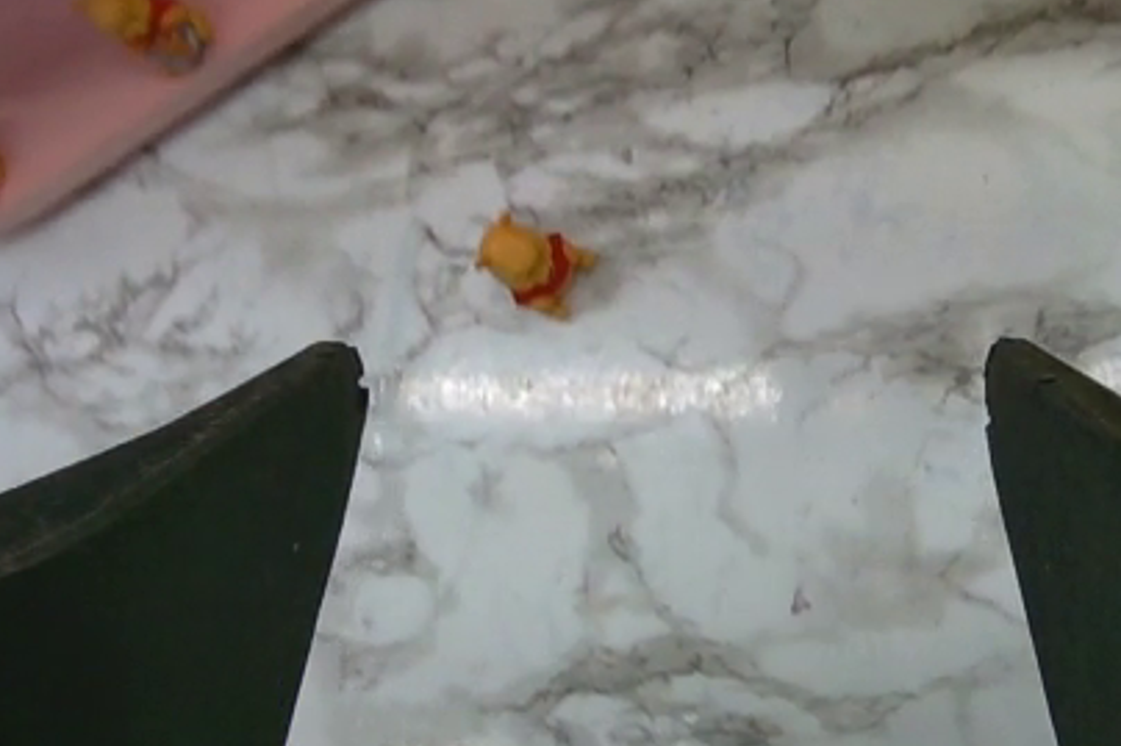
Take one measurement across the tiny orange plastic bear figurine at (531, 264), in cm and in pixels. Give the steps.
Actual span ≈ 2.8 cm
Endpoints: (513, 299), (548, 233)
Span in the image = √((548 - 513)² + (299 - 233)²) = 75 px
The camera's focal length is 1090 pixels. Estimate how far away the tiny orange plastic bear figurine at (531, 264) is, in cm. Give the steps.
Depth = focal length · actual span / span in the image = 1090 · 2.8 / 75 = 40.7 cm
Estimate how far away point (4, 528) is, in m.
0.086
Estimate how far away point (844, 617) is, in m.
0.372
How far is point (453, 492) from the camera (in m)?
0.426
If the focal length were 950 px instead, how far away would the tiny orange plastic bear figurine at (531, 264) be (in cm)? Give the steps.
Depth = focal length · actual span / span in the image = 950 · 2.8 / 75 = 35.5 cm
